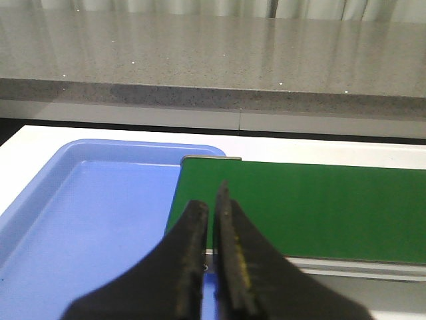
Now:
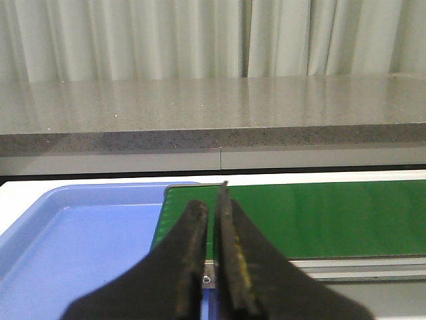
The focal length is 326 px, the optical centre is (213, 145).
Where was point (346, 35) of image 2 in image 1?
out of view
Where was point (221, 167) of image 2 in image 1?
[239, 128]
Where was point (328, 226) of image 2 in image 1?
[346, 220]
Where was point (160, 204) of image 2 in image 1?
[177, 166]
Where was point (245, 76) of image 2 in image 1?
[273, 16]
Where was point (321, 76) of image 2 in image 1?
[357, 23]
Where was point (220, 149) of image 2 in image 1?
[240, 110]
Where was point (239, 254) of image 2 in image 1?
on the gripper
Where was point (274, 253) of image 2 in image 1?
on the gripper
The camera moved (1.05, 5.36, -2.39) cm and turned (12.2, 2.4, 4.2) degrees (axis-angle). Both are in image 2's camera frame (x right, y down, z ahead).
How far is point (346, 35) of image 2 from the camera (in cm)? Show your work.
In image 1: out of view, so can't triangulate
Depth by eye ≈ 108.0 cm
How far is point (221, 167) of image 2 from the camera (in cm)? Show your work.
In image 1: (239, 128)
Lens distortion: small
With the camera's turn undone = (239, 128) rotated by (-12.2, -2.4, -4.2) degrees = (227, 196)
Shift in y = 196 - 167 = 29 px
Pixels from centre = 196 - 145 = 51 px
Depth = (focal length * move down - pixels from centre * move ahead) / shift = (326 * 5.36 - 51 * (-2.39)) / 29 = (1747.36 - (-121.89)) / 29 = 1869.25 / 29 = 64.5 cm
